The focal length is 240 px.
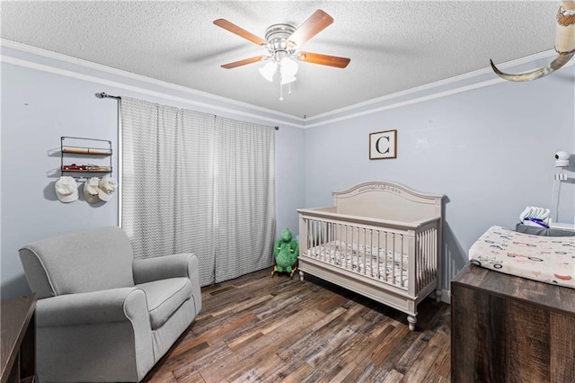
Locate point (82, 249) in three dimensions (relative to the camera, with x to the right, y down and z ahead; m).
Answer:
(-1.53, 0.43, 1.76)

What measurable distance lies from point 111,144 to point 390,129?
3.00m

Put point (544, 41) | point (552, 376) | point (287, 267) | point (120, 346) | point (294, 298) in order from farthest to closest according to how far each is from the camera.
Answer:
point (287, 267)
point (294, 298)
point (544, 41)
point (120, 346)
point (552, 376)

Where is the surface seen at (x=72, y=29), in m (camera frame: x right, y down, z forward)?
(-1.48, -1.12, 1.63)

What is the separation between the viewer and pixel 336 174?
3.53 metres

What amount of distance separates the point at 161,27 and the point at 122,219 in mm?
1724

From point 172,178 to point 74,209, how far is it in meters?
0.85

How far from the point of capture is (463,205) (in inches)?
92.7

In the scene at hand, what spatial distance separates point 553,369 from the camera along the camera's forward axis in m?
0.81

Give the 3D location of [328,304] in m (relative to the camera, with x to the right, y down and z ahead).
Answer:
(0.42, 1.16, 2.44)

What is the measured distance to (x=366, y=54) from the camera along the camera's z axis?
193cm

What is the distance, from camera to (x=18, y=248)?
6.02ft

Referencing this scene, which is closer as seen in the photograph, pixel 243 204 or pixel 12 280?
pixel 12 280

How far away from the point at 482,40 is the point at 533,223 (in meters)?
1.40

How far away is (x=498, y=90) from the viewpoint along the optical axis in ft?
7.00

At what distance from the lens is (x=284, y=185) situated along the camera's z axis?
12.1 feet

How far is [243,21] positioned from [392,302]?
252cm

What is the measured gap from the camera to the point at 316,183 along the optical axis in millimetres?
3828

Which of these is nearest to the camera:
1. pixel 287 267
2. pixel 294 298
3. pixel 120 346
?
pixel 120 346

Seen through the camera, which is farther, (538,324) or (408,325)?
(408,325)

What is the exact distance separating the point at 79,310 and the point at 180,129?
1.87 meters

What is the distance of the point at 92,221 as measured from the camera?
2160mm
